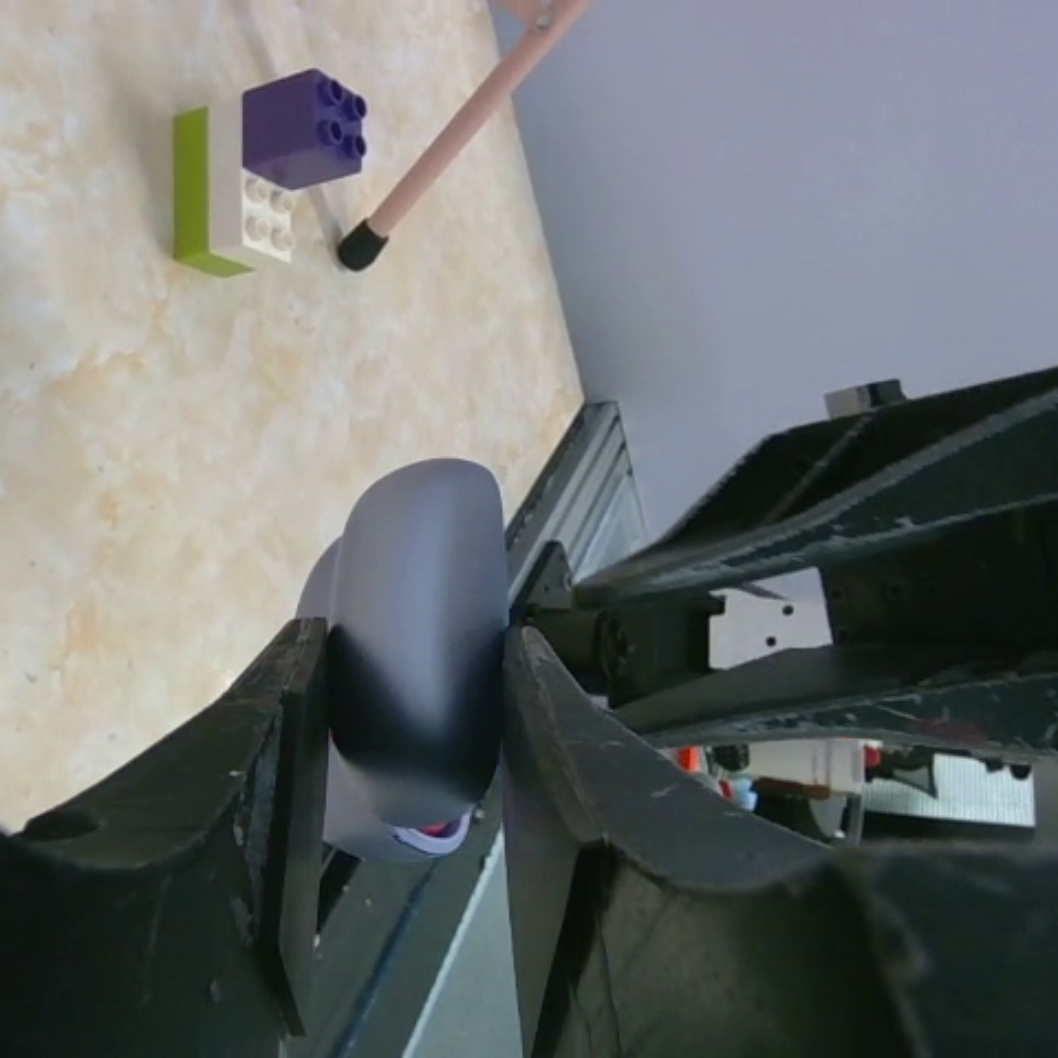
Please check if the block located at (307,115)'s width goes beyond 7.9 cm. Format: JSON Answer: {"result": false}
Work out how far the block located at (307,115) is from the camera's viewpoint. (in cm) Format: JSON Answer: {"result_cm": 37}
